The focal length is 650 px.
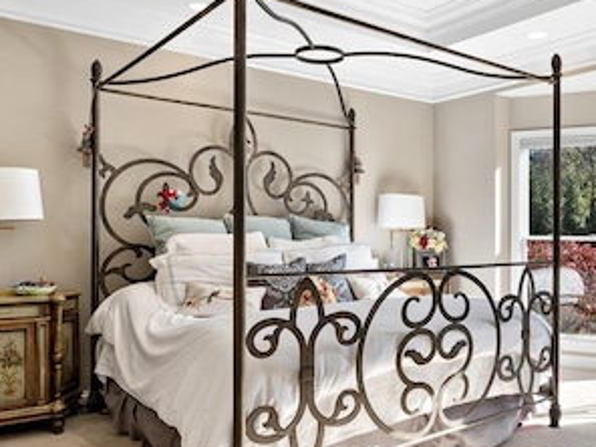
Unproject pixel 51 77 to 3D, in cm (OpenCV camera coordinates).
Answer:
(-149, -92, 451)

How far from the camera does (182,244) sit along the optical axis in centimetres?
421

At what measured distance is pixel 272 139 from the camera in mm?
5264

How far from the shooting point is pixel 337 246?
452 cm

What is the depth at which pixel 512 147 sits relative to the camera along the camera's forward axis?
555cm

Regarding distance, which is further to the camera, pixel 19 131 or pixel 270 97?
pixel 270 97

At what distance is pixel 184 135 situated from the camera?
194 inches

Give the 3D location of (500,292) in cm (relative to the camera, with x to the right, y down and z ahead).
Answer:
(178, 61, 551)

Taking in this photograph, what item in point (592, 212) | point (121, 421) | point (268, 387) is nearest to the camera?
point (268, 387)

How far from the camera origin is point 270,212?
17.2ft

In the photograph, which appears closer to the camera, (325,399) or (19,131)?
(325,399)

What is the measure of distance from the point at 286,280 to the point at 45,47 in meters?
2.22

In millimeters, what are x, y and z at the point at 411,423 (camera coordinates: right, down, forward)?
(567, 986, 3158)

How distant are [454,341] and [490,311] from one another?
0.45 metres

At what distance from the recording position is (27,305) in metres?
3.98

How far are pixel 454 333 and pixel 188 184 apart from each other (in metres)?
2.37

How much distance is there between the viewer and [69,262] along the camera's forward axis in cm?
455

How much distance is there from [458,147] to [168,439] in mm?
3706

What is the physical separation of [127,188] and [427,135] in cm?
276

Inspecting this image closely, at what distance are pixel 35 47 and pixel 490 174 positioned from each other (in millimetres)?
3471

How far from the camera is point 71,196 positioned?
15.0 ft

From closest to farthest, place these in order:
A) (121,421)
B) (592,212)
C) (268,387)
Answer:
(268,387), (121,421), (592,212)

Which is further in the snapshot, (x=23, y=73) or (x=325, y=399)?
(x=23, y=73)
